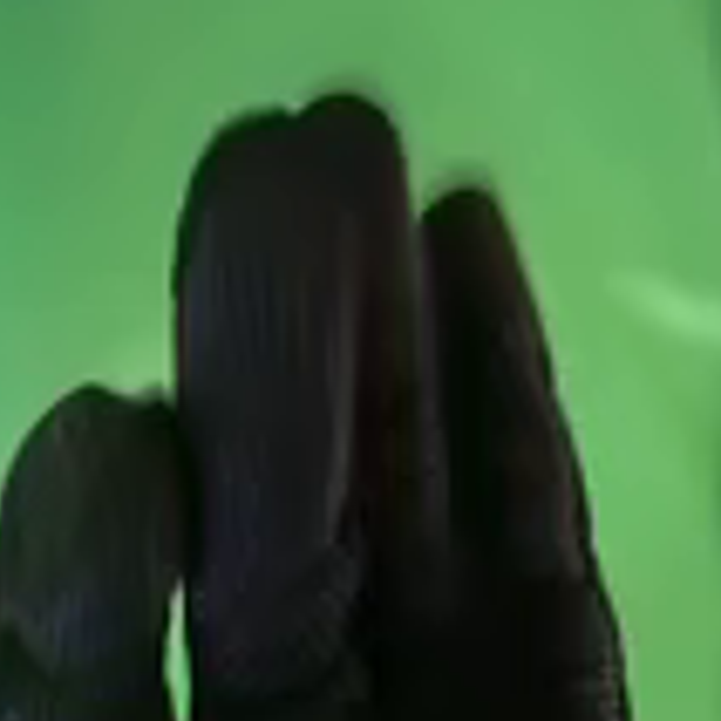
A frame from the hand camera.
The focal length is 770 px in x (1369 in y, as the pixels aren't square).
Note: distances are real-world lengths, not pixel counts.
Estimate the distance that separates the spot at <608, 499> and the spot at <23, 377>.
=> 88.4 cm.
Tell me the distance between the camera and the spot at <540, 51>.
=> 110.3 cm.
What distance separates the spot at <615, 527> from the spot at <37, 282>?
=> 89.4 cm.
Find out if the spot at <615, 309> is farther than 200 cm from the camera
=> No.
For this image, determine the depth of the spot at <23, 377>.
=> 108.8 cm.
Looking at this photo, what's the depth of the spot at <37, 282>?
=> 107.2 cm.
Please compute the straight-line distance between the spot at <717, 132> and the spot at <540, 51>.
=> 28.8 cm.
